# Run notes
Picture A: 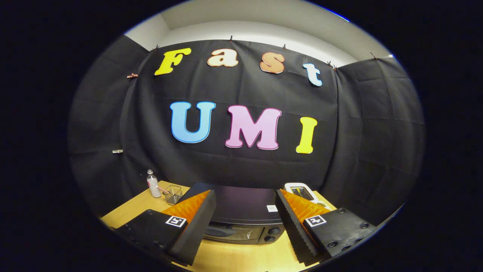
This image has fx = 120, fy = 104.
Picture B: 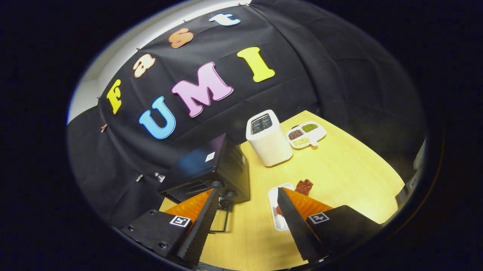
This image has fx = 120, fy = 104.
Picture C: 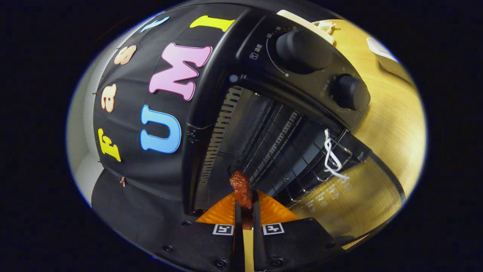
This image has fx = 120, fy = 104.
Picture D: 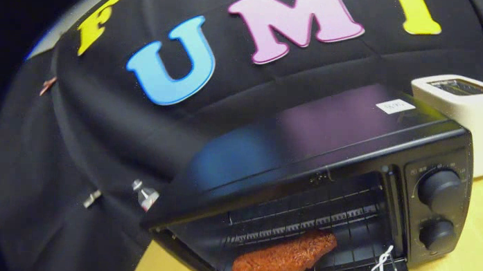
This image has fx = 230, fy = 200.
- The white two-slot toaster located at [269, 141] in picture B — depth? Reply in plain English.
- The estimated depth of the white two-slot toaster located at [269, 141] in picture B from the camera is 39.0 cm.
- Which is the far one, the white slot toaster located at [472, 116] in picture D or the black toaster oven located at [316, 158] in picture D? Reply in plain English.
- As for the white slot toaster located at [472, 116] in picture D and the black toaster oven located at [316, 158] in picture D, the farther away is the white slot toaster.
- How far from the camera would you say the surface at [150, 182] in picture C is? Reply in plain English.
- Relative to the camera, the surface at [150, 182] in picture C sits at a depth of 75.7 cm.
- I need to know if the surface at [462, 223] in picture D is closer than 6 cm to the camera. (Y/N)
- N
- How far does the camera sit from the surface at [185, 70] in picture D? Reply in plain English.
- The image puts the surface at [185, 70] in picture D at a depth of 75.2 cm.
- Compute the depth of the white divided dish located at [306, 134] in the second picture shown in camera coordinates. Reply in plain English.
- The white divided dish located at [306, 134] in the second picture shown sits 45.7 cm from the camera.
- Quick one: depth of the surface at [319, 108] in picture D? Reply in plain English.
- The surface at [319, 108] in picture D sits 27.5 cm from the camera.
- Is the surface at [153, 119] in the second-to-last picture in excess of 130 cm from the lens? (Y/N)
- N
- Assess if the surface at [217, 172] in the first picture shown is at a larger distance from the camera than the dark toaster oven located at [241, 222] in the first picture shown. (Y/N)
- Y
